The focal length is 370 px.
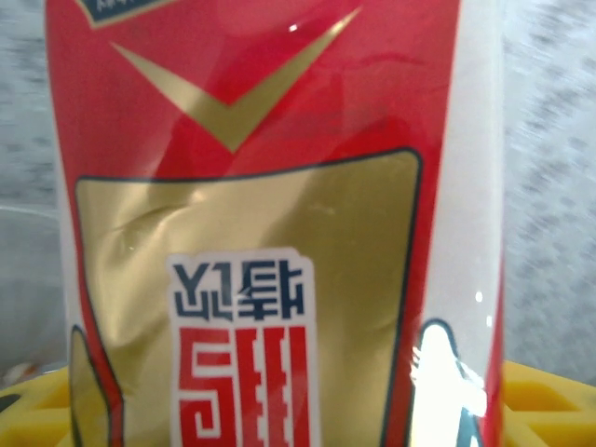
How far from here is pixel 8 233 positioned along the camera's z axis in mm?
318

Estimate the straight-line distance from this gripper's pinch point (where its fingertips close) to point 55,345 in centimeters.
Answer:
42.6

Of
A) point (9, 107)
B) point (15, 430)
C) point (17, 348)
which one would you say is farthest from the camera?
point (17, 348)

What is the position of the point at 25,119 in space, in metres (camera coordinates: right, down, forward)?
(-0.266, -0.100, 0.347)

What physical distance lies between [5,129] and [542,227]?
0.625 meters

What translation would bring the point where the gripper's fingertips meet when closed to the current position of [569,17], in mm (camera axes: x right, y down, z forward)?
(225, -210, 214)

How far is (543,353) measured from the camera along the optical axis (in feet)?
2.332

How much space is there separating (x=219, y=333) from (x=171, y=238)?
0.016 meters

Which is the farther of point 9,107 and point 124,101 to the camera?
point 9,107

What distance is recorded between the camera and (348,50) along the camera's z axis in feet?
0.194

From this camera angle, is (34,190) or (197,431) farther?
(34,190)

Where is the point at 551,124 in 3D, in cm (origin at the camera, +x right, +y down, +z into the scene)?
(25.8, -10.3, 37.4)

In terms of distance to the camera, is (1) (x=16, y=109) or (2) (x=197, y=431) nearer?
(2) (x=197, y=431)

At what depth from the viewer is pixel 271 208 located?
0.058m

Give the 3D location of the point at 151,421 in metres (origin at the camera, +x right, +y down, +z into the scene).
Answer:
(-0.023, 0.030, 0.055)

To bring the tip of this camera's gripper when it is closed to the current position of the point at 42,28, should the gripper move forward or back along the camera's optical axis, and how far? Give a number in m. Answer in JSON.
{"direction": "forward", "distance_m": 0.202}

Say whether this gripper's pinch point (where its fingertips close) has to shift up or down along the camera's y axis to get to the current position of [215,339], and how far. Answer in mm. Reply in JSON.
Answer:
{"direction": "up", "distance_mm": 17}

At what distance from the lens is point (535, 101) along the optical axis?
14.02 inches

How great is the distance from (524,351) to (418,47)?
815 mm

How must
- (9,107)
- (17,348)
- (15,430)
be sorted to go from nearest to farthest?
(15,430)
(9,107)
(17,348)

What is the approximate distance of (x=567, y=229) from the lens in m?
0.480

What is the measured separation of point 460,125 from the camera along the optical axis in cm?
6.0

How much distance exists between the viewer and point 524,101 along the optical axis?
0.356 meters

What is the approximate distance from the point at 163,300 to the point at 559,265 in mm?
620

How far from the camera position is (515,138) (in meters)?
0.383

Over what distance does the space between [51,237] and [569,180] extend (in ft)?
1.816

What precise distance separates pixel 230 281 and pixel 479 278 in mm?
40
